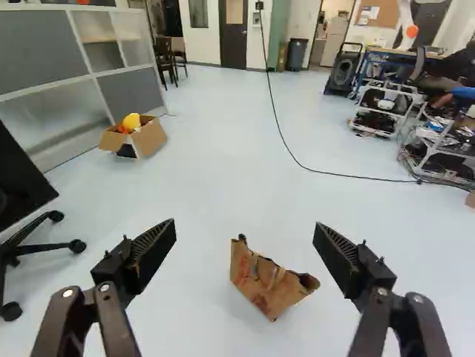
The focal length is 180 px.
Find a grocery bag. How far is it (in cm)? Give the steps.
Position in the image: (272, 288)
Edge pixels: (230, 262), (298, 302)
Size in the image = √((298 − 230)² + (302 − 262)²) = 79 px
True size ≈ 32.4 cm
Distance from the camera = focal length × true size ÷ size in the image = 180 × 32.4 ÷ 79 = 73.8 cm
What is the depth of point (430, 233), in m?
1.18
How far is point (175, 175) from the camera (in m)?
1.57
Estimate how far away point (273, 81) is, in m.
4.87
